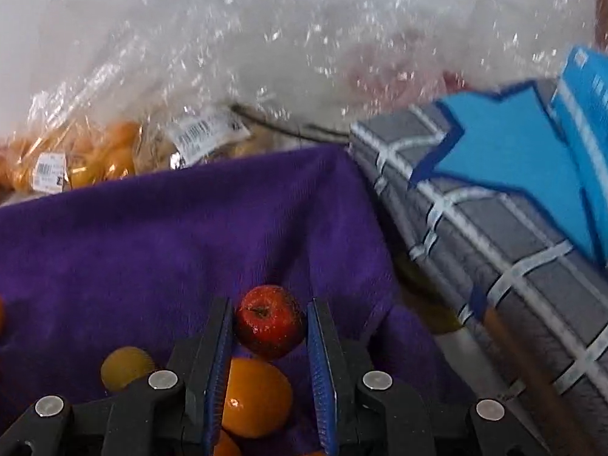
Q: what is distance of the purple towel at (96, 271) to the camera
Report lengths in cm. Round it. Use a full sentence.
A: In camera coordinates, the purple towel at (96, 271) has a depth of 22 centimeters.
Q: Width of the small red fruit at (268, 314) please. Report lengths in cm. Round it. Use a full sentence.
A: The physical width of the small red fruit at (268, 314) comes out to 2 centimeters.
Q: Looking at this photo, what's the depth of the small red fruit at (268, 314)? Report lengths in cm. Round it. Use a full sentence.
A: The distance from the camera to the small red fruit at (268, 314) comes out to 11 centimeters.
